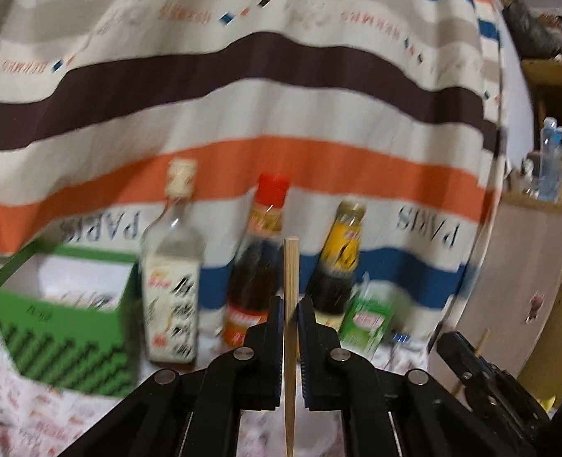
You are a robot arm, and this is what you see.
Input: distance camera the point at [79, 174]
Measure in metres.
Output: 0.203
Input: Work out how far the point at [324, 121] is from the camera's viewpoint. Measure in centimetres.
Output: 27.8
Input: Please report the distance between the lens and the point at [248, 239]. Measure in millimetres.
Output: 281
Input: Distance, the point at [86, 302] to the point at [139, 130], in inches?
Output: 7.4
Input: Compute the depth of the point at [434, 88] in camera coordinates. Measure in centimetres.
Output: 30.7
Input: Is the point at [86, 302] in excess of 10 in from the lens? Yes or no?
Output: no
